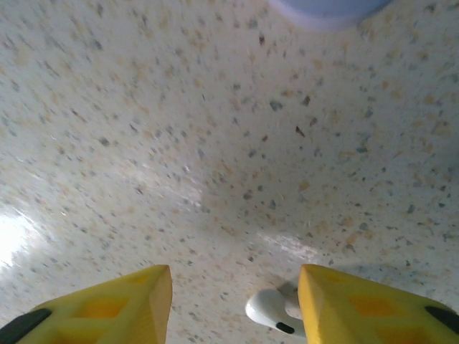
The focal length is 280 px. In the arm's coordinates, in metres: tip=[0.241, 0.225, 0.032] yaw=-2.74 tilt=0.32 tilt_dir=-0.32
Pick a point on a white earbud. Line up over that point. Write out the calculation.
White earbud: at (272, 309)
Where the gripper would land: (246, 248)
Offset right in the picture: about 0.012 m
Offset up in the picture: about -0.019 m
Picture right, in the arm's axes = (cos(yaw), sin(yaw)) = (cos(-2.74), sin(-2.74)) = (-0.920, -0.391)
Picture up, in the arm's axes = (-sin(yaw), cos(yaw)) = (0.391, -0.920)
Move = offset right * picture right + offset up * picture up = 0.012 * (-0.920, -0.391) + (-0.019) * (0.391, -0.920) = (-0.018, 0.013) m
Goal = tip + move = (0.241, 0.225) + (-0.018, 0.013) = (0.223, 0.238) m
Distance to move = sqrt((-0.018)^2 + 0.013^2) = 0.022 m
Lined up already (within 0.02 m)? 0.022 >= 0.02, so no
